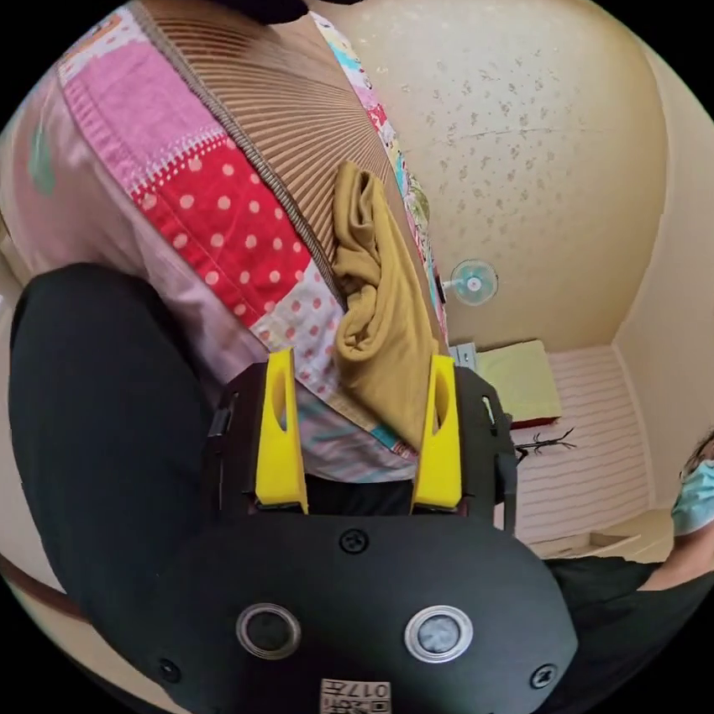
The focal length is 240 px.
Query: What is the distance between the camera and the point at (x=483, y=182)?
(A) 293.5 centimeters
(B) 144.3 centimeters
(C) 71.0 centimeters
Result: B
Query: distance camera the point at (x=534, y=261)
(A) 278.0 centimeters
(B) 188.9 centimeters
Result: B
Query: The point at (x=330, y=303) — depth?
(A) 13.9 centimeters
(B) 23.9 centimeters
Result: B
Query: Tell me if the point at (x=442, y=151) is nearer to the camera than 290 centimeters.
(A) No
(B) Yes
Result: B
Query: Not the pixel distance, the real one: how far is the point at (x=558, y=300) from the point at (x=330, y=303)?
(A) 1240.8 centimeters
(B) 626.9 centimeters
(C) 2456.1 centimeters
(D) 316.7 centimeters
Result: D
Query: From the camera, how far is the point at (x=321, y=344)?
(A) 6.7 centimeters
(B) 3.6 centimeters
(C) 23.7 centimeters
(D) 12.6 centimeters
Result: C
